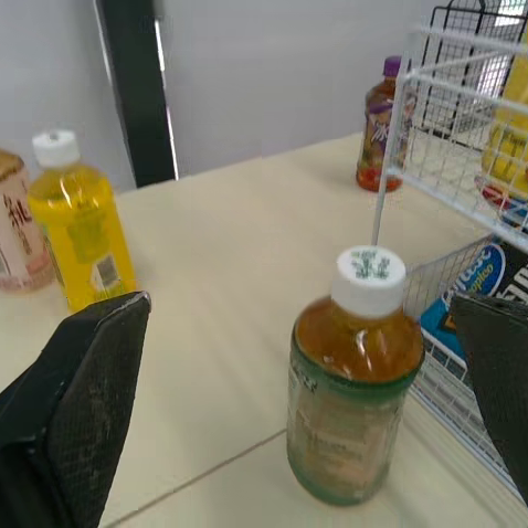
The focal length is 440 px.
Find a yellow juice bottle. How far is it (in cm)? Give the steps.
Position in the image: (71, 197)
Edges: (42, 228), (114, 202)
Size in pixels = √((114 - 42)² + (228 - 202)²) = 77 px
True size ≈ 5.5 cm
Distance from the camera = focal length × true size / size in pixels = 440 × 5.5 / 77 = 31.4 cm
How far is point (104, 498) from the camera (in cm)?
7.2
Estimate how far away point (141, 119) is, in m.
0.66
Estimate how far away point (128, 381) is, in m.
0.09
